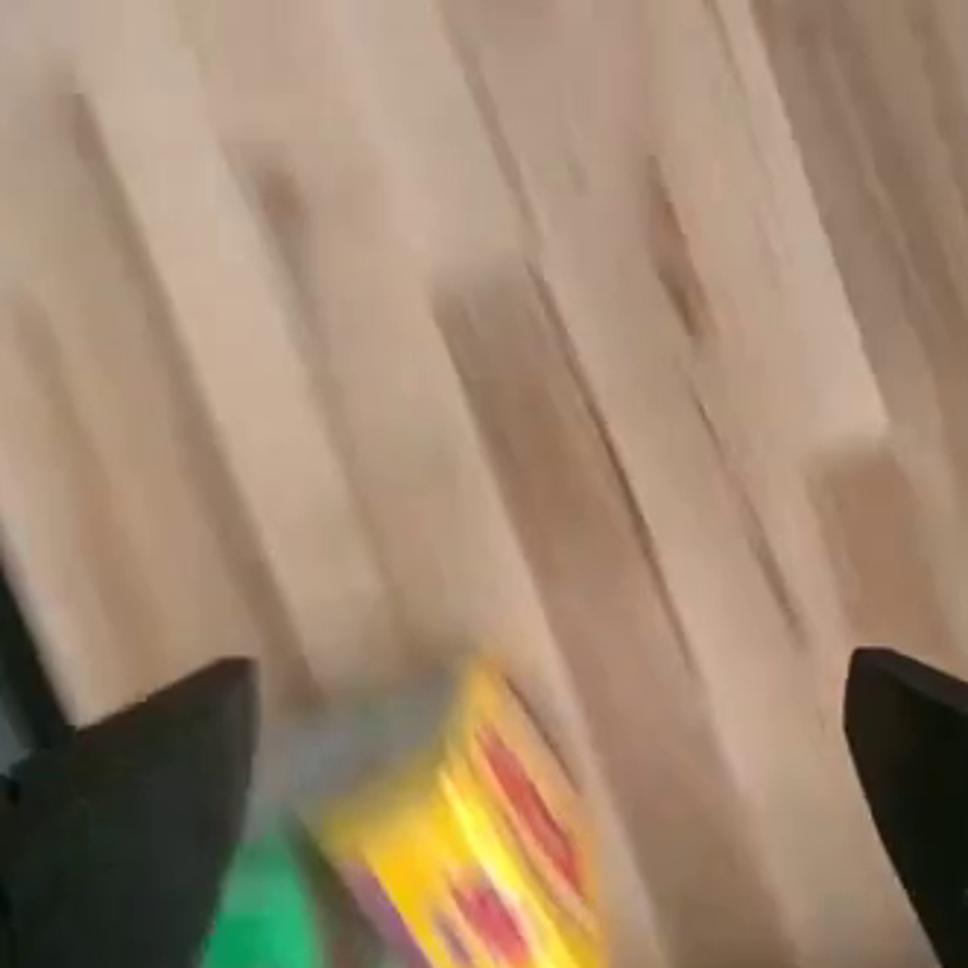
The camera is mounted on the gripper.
- Is the gripper lined up with the yellow cereal box @ <481, 861> to within 4 cm? Yes or no?
- No
- Determine if the end effector, advanced 20 cm along its pointing direction, would still be short of the yellow cereal box @ <481, 861>. Yes or no?
- No
